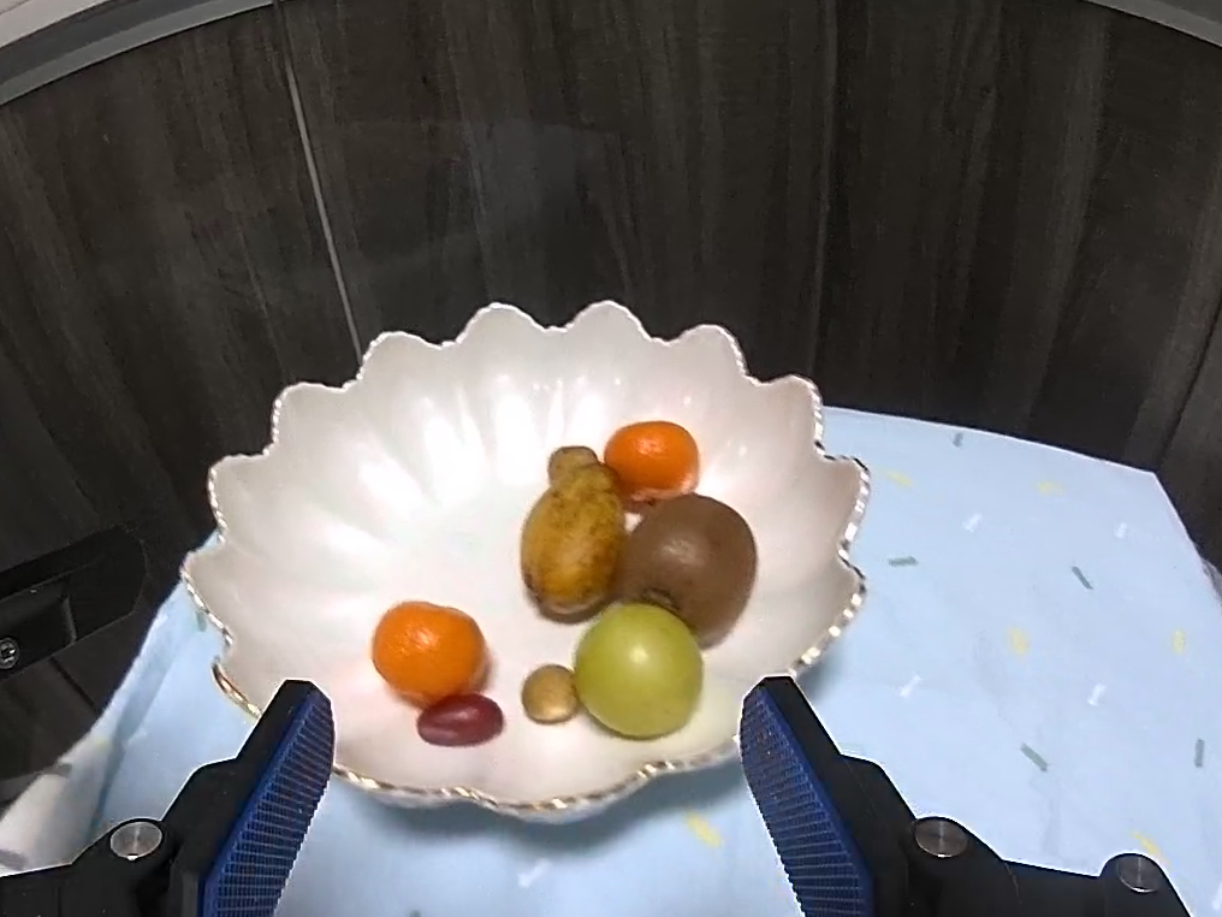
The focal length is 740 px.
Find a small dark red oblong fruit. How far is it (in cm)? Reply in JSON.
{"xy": [461, 720], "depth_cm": 27.3}
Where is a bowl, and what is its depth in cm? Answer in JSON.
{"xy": [401, 481], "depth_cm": 38.8}
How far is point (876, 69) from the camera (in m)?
0.484
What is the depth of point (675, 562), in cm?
28.1
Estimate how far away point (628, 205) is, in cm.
55.7
